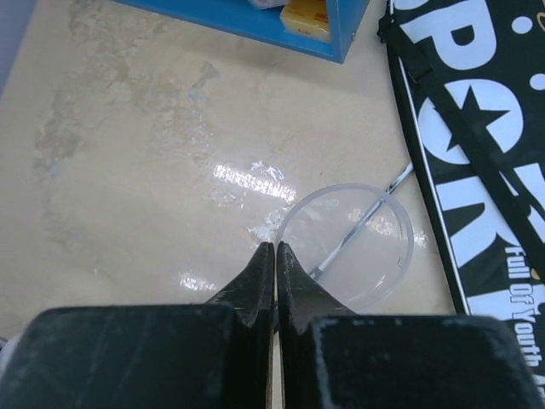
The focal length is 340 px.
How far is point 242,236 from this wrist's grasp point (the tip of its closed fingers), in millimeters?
273

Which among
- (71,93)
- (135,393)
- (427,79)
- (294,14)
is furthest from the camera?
(71,93)

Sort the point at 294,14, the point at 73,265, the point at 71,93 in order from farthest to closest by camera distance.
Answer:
the point at 71,93
the point at 73,265
the point at 294,14

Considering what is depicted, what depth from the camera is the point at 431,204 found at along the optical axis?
34.6cm

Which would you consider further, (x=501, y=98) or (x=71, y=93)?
(x=71, y=93)

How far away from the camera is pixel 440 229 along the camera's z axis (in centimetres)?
34.0

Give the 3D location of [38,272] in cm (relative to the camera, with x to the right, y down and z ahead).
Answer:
(-35.2, 9.1, 48.5)

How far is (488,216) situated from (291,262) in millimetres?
298

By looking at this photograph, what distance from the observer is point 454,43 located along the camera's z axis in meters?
0.361

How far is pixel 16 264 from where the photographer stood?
0.496 m

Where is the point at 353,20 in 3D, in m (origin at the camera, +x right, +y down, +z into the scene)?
(0.086, -0.219, 0.384)

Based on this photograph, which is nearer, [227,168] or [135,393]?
[135,393]

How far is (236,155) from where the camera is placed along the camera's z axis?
0.433 meters

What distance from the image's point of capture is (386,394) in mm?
29

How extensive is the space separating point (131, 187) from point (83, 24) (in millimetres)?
287

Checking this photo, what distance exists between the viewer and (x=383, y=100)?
39.8 cm

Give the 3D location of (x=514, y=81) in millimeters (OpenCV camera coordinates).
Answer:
(247, -134, 346)

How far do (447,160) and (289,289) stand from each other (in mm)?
318

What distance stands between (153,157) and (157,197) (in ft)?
0.187

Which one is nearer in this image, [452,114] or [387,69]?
[452,114]

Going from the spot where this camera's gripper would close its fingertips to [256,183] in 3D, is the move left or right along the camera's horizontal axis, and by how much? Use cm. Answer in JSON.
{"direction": "left", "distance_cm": 2.7}

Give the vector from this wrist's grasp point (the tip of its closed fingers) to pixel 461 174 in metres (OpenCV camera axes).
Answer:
(0.189, -0.055, 0.194)

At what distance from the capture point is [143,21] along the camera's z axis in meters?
0.495

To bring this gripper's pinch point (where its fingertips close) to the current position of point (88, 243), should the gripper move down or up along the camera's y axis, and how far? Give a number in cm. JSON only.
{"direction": "down", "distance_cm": 3.0}

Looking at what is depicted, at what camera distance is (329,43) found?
405mm
